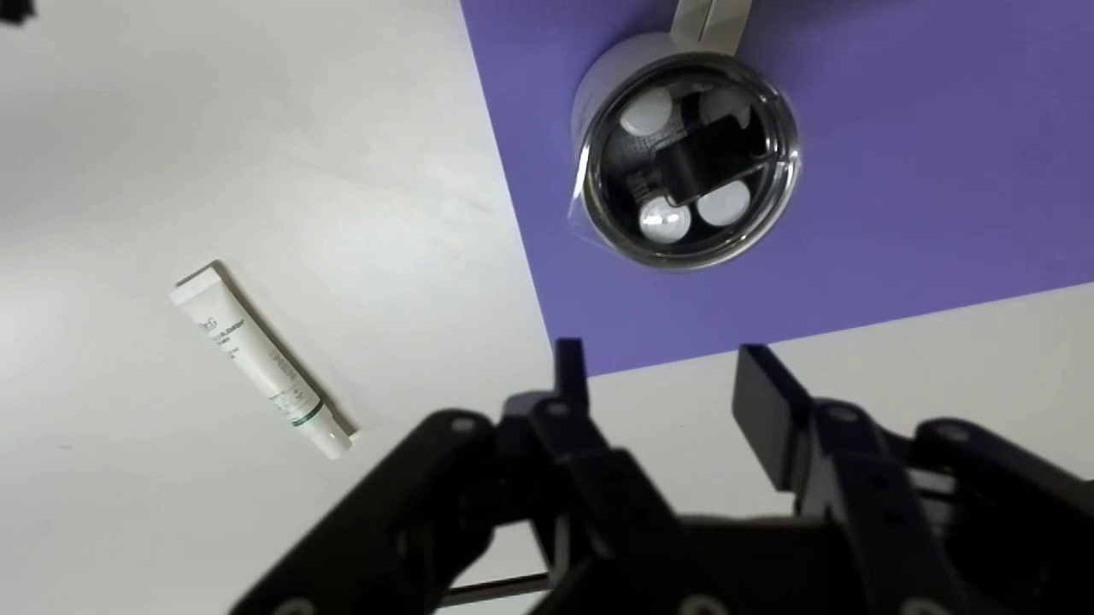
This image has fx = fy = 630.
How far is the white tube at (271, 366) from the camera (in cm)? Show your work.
Physical size ≈ 14.2 cm
Edges: (188, 279), (349, 447)
Size in the image = √((349 − 188)² + (447 − 279)²) = 233 px
Depth = focal length × physical size / size in the image = 630 × 14.2 / 233 = 38.4 cm
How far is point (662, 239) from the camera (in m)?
0.262
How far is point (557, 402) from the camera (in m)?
0.128
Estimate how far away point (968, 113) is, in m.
0.327
